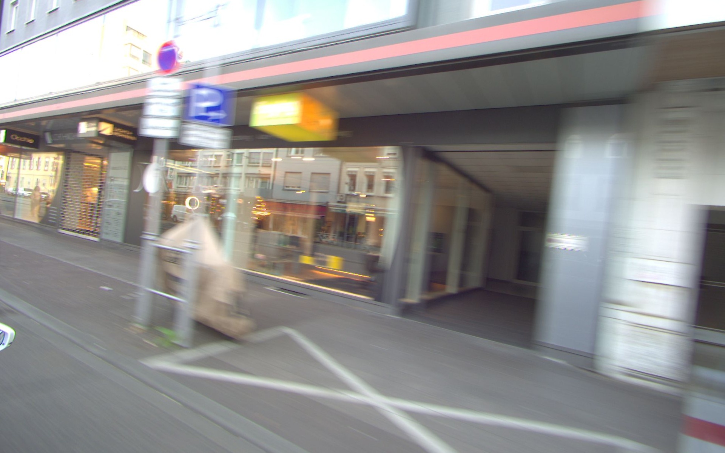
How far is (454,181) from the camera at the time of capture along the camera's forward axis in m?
10.3

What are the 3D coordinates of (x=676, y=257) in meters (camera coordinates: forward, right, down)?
(4.57, 3.84, 0.25)

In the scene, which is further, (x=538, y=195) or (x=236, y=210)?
(x=538, y=195)

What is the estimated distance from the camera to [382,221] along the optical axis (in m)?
13.2

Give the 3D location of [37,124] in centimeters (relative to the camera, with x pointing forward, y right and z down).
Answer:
(1181, -1036, -342)

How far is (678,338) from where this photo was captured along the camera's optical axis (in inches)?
176

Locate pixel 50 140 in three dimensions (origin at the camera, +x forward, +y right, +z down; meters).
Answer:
(12.94, -10.89, -3.19)

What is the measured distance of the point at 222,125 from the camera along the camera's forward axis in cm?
415

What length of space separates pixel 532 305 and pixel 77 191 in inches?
660

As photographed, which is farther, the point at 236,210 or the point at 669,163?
the point at 236,210

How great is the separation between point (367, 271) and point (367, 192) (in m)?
6.86

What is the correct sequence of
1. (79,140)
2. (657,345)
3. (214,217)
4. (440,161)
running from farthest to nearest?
(214,217), (79,140), (440,161), (657,345)

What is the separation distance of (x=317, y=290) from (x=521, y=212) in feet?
36.5

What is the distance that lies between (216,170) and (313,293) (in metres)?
9.20

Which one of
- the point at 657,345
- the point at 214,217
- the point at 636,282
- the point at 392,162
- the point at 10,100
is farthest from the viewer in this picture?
the point at 10,100

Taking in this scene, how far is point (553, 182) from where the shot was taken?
8789 millimetres

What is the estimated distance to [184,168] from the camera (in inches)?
594

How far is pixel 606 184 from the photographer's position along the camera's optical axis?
496cm

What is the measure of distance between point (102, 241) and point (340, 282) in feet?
27.5

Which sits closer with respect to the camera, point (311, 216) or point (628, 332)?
point (628, 332)

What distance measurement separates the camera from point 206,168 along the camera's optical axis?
47.2 ft

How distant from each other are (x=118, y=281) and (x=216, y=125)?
15.5 ft

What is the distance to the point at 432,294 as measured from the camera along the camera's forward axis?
9531mm
